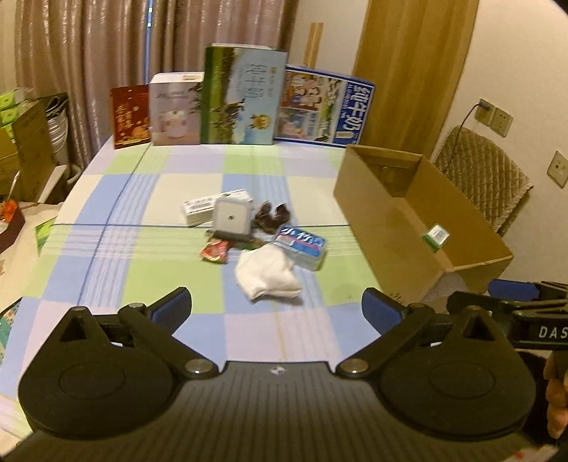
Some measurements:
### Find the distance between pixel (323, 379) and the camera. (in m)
0.056 m

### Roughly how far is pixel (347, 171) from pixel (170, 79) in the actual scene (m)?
0.483 m

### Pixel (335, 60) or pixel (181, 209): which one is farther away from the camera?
pixel (335, 60)

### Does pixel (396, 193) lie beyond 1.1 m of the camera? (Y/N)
N

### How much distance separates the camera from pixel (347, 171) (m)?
0.516 m

